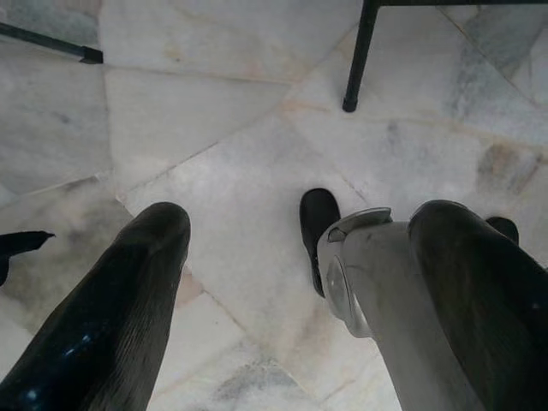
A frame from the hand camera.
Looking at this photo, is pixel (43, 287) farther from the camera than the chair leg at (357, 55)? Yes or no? yes
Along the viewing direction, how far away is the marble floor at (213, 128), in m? Approximately 0.604 meters.
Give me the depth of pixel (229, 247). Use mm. The depth is 612 millimeters.
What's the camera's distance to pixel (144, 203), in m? It's about 0.615 meters away.
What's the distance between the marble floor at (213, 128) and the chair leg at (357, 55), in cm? They're about 26.3 centimeters apart.
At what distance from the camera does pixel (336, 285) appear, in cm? 36.2 centimeters or so.
